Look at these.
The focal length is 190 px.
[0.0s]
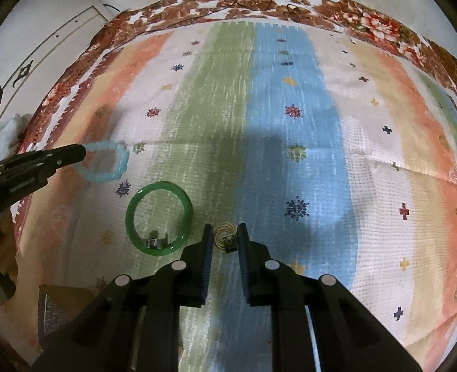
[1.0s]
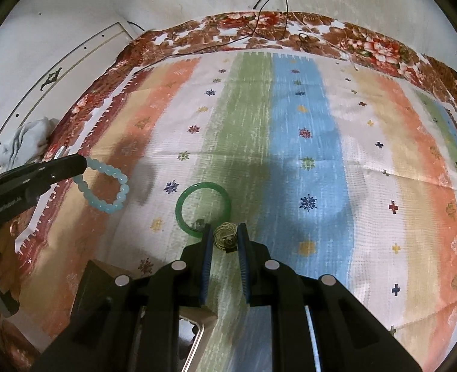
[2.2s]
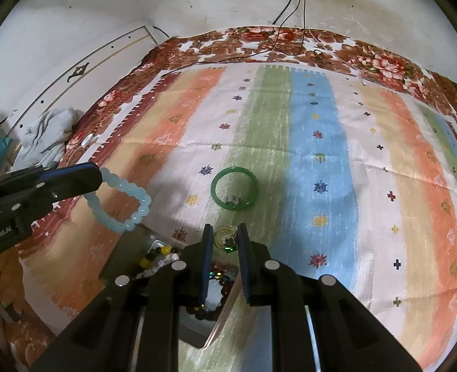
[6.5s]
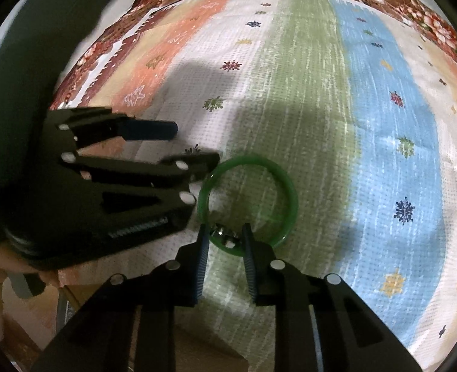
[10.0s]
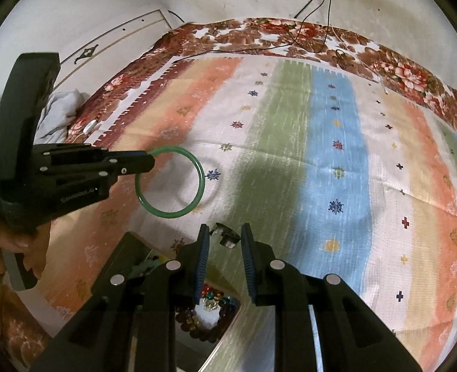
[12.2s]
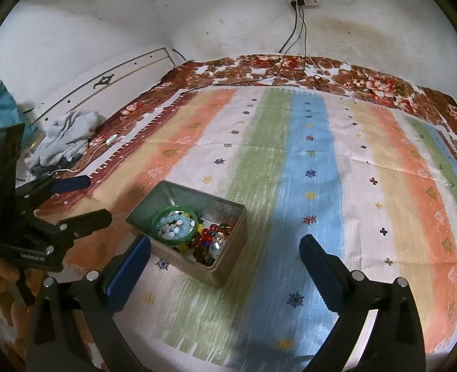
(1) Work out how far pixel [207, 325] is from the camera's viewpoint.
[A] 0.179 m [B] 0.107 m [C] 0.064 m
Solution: [A]
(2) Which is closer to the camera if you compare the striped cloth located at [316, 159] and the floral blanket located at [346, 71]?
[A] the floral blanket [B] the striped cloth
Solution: [B]
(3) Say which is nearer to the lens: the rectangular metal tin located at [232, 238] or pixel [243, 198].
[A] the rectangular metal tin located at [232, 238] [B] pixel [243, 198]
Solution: [A]
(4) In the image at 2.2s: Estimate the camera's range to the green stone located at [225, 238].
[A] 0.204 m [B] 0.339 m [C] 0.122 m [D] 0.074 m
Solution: [C]
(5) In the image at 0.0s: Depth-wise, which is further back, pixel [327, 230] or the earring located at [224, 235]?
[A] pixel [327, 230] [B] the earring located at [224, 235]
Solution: [A]
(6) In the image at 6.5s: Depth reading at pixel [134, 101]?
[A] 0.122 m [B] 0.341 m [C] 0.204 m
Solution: [C]
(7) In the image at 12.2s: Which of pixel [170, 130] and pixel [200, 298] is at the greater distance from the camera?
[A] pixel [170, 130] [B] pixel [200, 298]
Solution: [A]
